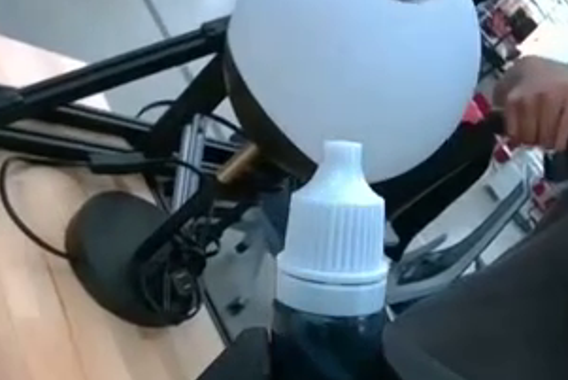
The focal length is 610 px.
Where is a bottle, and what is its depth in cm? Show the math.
Pixel: (331, 284)
Endpoints: (276, 293), (384, 303)
Span in pixels = √((384 - 276)² + (303 - 293)²) = 108 px
Physical span ≈ 1.6 cm
Distance = focal length × physical span / span in pixels = 610 × 1.6 / 108 = 9.0 cm
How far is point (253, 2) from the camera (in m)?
0.45
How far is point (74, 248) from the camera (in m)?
0.57
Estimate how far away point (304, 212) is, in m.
0.09
